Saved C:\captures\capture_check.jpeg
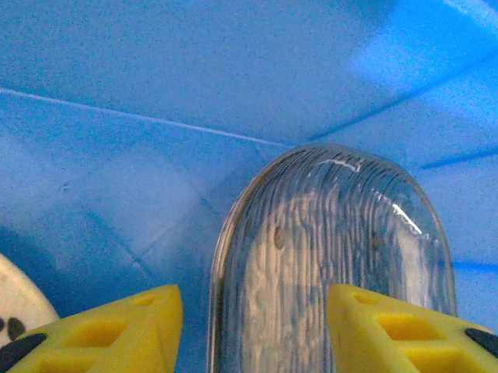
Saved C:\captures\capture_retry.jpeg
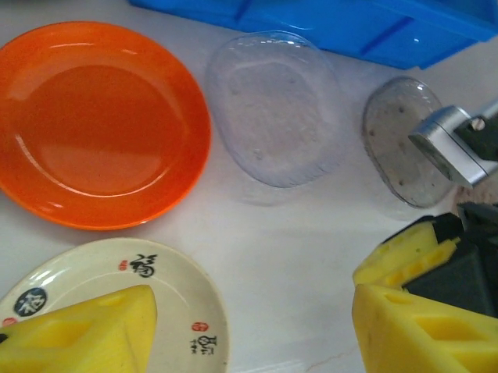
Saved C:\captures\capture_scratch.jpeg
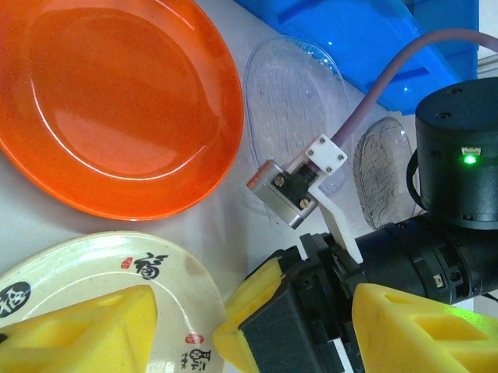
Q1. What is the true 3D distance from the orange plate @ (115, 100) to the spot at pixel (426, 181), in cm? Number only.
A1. 17.8

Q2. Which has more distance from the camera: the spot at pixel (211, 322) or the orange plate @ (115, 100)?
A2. spot at pixel (211, 322)

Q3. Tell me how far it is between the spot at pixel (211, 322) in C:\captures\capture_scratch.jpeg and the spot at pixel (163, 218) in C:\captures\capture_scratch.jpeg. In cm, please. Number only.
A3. 7.7

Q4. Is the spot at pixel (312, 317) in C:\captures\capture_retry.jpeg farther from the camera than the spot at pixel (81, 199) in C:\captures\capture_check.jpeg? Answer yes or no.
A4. yes

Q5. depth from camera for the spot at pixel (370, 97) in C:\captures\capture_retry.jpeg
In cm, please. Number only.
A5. 33.3

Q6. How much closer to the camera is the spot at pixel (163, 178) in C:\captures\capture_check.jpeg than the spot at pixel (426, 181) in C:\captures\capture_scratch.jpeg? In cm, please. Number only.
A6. 4.3

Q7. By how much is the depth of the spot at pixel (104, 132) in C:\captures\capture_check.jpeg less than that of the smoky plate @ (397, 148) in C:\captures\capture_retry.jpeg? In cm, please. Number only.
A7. 24.1

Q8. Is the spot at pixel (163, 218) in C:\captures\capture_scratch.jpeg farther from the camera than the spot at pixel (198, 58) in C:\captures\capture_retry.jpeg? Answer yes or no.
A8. no

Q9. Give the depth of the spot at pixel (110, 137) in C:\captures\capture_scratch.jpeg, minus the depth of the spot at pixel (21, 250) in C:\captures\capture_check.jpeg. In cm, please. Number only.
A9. 7.8

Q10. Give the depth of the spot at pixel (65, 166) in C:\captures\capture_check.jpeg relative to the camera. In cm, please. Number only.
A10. 10.4

